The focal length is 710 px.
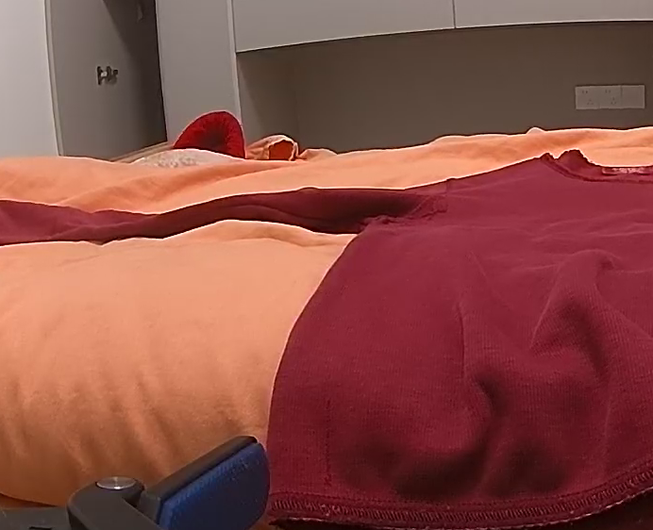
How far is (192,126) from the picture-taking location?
152.6 cm

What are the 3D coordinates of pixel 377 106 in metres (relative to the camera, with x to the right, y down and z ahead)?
(0.174, -0.571, 2.515)

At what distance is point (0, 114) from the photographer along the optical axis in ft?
6.18

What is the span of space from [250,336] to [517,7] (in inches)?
71.68

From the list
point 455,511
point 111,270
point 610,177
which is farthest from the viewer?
point 610,177

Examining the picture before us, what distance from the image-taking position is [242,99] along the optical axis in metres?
2.17

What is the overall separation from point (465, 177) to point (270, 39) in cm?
157.6

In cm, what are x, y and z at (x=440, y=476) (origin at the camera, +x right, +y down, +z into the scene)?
(3.7, 7.2, 23.1)

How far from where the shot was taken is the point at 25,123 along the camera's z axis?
198.9 cm

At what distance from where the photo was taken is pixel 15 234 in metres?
0.60

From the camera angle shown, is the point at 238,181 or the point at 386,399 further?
the point at 238,181

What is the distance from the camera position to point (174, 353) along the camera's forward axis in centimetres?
28.6

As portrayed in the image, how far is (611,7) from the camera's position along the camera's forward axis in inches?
69.59

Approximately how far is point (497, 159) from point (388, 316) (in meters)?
0.54

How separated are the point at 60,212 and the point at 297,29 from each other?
1586 millimetres

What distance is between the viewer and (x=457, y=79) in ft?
7.89

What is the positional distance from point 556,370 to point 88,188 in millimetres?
661

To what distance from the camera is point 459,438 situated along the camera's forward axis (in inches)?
9.26

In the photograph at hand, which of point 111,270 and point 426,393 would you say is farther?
point 111,270

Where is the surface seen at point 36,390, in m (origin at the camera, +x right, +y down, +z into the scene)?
(-0.128, 0.052, 0.285)

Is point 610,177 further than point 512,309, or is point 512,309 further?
point 610,177

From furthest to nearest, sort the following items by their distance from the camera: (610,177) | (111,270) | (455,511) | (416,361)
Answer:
(610,177)
(111,270)
(416,361)
(455,511)

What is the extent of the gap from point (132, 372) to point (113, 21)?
92.11 inches
